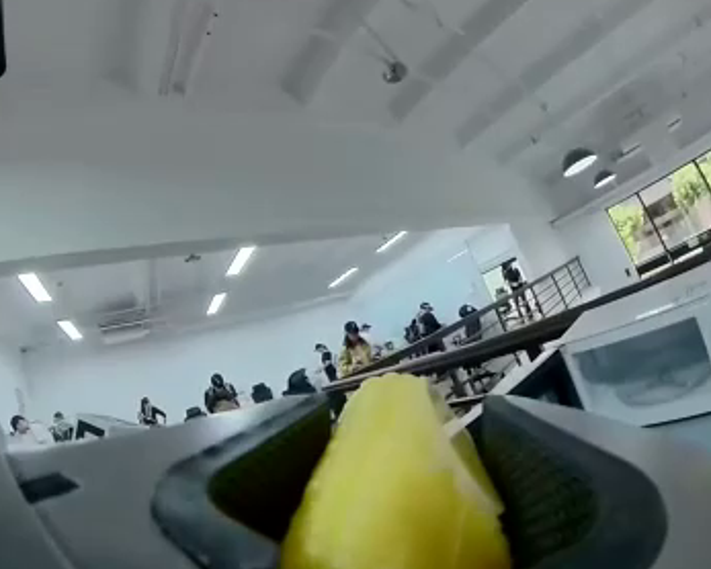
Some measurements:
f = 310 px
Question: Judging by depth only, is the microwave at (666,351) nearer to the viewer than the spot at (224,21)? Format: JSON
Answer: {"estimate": true}

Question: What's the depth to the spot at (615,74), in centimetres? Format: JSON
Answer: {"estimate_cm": 316.5}

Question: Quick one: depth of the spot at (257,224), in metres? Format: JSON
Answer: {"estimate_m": 2.240}

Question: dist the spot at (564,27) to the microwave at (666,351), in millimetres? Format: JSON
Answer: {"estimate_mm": 4210}

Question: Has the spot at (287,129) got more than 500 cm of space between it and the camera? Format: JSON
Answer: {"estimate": false}

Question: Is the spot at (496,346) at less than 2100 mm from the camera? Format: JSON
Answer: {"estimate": true}

